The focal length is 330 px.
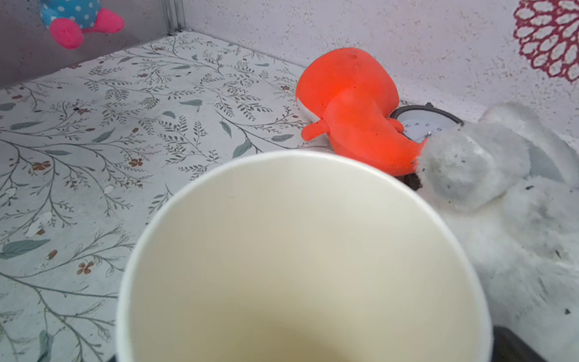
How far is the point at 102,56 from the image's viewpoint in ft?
2.097

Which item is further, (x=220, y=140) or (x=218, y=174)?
(x=220, y=140)

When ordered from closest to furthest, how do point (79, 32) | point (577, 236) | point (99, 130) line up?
point (577, 236)
point (99, 130)
point (79, 32)

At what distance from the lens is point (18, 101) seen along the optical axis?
472 mm

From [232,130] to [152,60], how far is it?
0.255 m

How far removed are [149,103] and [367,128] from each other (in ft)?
1.046

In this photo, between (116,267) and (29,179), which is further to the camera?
(29,179)

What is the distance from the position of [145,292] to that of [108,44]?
686 millimetres

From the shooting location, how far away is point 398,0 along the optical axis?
49.3 cm

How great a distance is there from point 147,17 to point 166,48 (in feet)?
0.476

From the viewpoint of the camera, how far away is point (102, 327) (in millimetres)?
255

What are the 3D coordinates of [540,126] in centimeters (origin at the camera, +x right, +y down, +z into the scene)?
(23.3, -4.7, 27.7)

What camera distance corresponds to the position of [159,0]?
724mm

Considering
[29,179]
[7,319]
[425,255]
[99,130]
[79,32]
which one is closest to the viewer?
[425,255]

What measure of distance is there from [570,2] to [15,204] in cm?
66.6

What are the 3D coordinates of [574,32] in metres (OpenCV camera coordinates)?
(0.385, -0.187, 0.390)

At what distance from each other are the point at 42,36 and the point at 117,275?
480 mm

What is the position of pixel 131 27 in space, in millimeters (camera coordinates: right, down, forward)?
(-317, -295, 697)

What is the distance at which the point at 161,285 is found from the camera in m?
0.092

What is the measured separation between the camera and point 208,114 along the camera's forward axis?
0.469 metres

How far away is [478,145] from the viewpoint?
0.193 m

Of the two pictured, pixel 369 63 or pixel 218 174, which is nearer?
pixel 218 174

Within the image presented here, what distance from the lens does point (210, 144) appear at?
0.418 m
